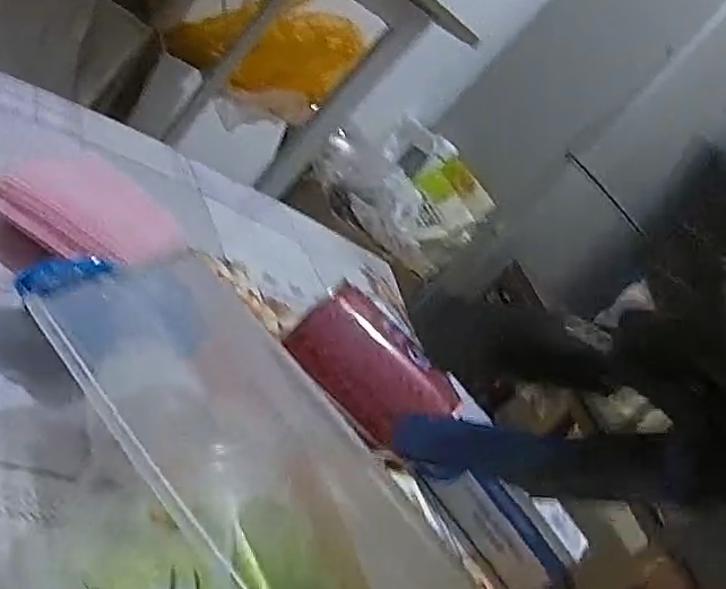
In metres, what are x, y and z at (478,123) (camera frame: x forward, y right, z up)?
(2.218, 0.384, 0.564)

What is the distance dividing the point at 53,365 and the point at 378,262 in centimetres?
46.6

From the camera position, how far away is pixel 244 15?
171.0 cm

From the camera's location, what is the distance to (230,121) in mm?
1628

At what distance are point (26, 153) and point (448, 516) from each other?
334mm

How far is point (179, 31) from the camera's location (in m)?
1.76

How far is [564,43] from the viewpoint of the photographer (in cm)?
206.9

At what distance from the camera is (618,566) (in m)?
1.58

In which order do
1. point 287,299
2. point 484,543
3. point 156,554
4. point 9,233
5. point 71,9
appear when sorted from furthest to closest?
point 71,9 → point 287,299 → point 484,543 → point 9,233 → point 156,554

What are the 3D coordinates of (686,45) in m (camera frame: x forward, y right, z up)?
(1.716, 0.910, 0.729)

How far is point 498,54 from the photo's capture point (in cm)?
228.5

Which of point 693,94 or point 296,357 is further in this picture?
point 693,94

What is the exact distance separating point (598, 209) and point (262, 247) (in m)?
1.67

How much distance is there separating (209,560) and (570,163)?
6.157 ft

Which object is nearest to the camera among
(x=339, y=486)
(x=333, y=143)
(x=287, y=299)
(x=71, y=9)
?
(x=339, y=486)

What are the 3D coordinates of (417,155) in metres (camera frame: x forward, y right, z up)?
(2.214, 0.182, 0.450)

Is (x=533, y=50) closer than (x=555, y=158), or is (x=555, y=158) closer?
(x=555, y=158)

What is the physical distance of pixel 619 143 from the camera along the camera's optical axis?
1.85 meters

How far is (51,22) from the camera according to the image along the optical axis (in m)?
1.12

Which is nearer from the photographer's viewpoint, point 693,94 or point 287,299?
point 287,299

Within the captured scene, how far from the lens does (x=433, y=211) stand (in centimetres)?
197.3

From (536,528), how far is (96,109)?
1.25 meters
